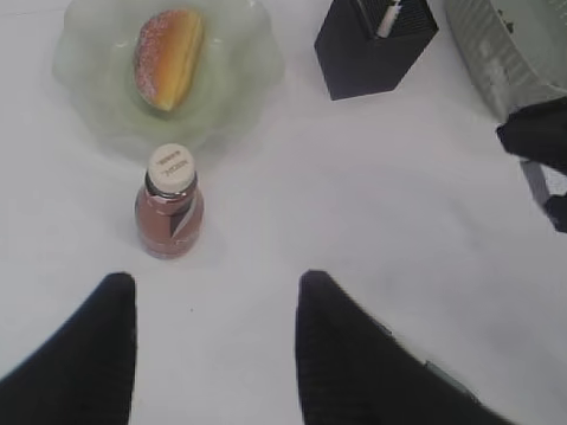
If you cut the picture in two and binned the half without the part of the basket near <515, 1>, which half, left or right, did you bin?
left
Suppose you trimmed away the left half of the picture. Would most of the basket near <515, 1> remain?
yes
